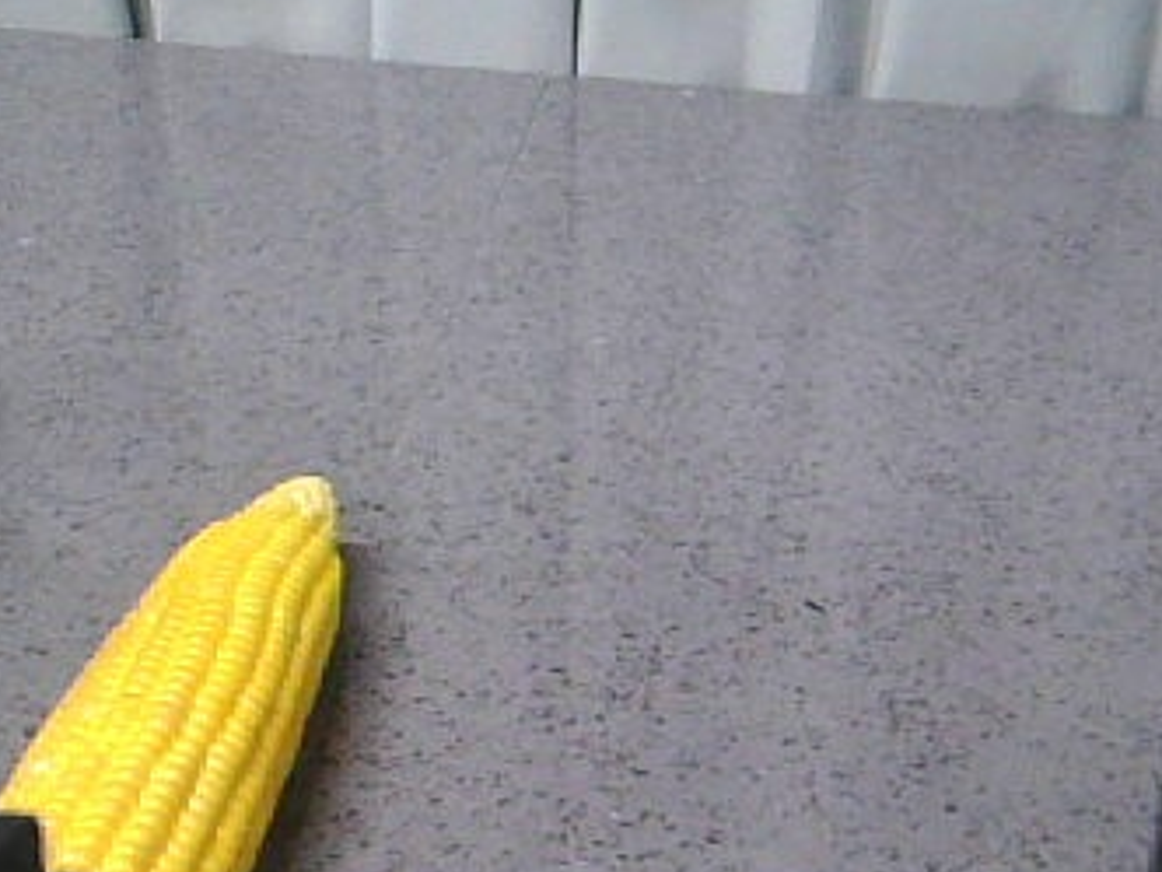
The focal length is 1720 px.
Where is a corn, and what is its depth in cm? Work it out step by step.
Position in the image: (162, 754)
Edge pixels: (43, 729), (267, 820)
Size in pixels = sqrt((267 - 43)^2 + (820 - 729)^2) = 242 px
Physical size ≈ 4.7 cm
Depth = focal length * physical size / size in pixels = 1720 * 4.7 / 242 = 33.4 cm
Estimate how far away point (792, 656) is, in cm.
43.2
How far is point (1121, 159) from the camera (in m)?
0.703
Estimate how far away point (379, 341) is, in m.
0.559
